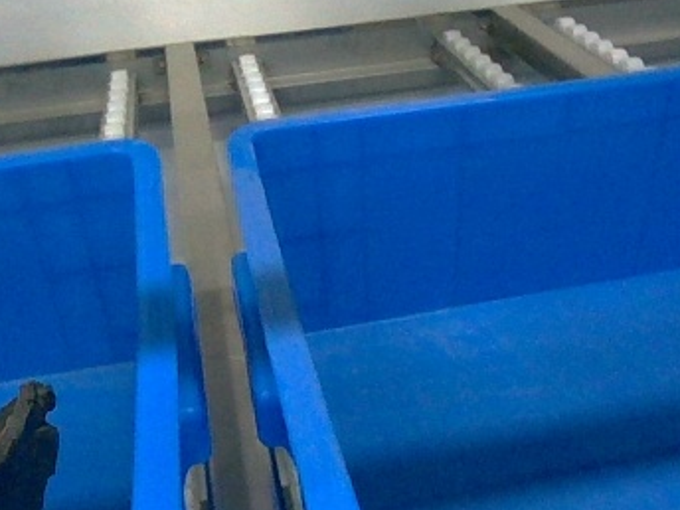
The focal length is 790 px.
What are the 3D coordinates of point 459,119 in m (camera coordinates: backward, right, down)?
(-0.479, 0.071, -0.081)

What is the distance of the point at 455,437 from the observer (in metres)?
0.469

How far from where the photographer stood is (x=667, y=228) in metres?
0.562

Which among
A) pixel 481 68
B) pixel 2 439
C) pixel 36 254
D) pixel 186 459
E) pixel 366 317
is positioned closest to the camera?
pixel 2 439

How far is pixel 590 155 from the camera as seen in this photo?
0.515 metres

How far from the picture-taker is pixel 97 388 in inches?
19.65

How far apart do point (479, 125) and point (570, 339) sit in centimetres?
15.8

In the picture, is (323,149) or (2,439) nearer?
(2,439)

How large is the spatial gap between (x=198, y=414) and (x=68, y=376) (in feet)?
0.792

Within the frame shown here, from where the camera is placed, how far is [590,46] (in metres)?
1.039

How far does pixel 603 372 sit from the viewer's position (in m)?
0.509

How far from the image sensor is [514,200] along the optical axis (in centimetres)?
52.1

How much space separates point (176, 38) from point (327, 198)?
2.173 feet

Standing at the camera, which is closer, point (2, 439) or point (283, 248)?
point (2, 439)

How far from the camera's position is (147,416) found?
0.270m

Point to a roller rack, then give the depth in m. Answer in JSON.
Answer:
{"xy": [192, 105], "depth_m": 0.879}

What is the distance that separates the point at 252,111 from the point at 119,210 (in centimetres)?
49.6

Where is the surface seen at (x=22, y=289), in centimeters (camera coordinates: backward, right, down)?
(-47.2, -19.2, 2.1)
